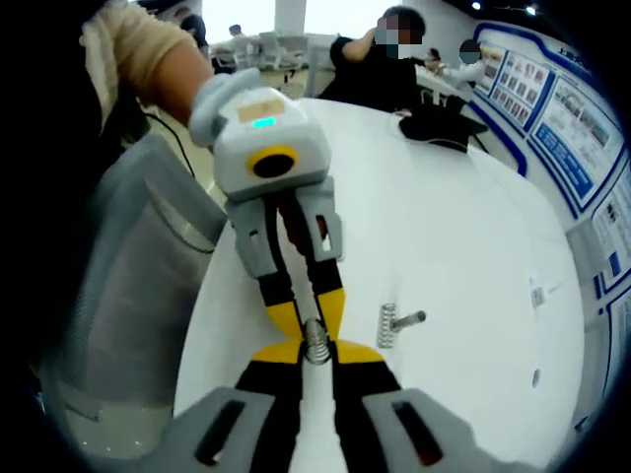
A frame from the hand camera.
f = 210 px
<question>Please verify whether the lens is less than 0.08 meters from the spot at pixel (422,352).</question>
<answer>no</answer>
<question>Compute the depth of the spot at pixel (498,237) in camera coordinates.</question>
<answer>0.307 meters</answer>
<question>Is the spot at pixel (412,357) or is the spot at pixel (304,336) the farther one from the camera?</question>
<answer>the spot at pixel (412,357)</answer>
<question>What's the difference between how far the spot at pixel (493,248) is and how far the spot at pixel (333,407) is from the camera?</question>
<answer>0.125 meters</answer>
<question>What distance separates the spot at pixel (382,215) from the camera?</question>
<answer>0.298 meters</answer>
